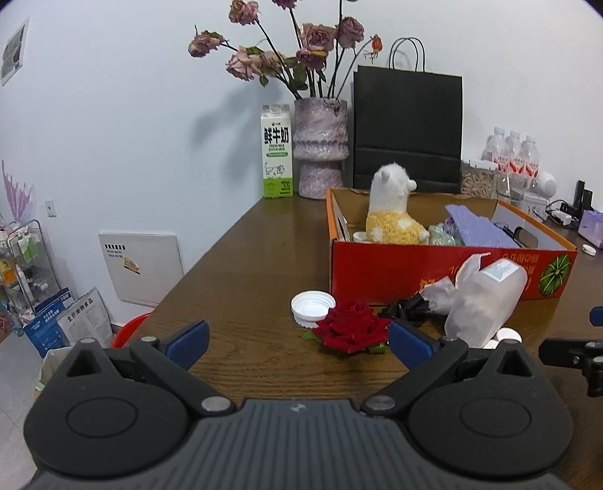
(1) which is nearer, the red rose @ (351,328) or the white wall panel @ (141,269)
Solution: Looking at the red rose @ (351,328) and the white wall panel @ (141,269), the camera sits closer to the red rose.
(2) I want to know how far the spot at pixel (308,340) is from the camera. Give it in cm. A rough figure will do.
Solution: In camera coordinates, the spot at pixel (308,340) has a depth of 24 cm.
(3) Please compute the straight-line distance between the red rose @ (351,328) and the white wall panel @ (141,269). Give it in cm. A rough figure will do.
Solution: The 3D distance between the red rose @ (351,328) and the white wall panel @ (141,269) comes to 104 cm.
(4) Which of the spot at pixel (393,356) and the spot at pixel (416,34) is at the greater distance from the camera?
Solution: Of the spot at pixel (393,356) and the spot at pixel (416,34), the more remote from the camera is the spot at pixel (416,34).
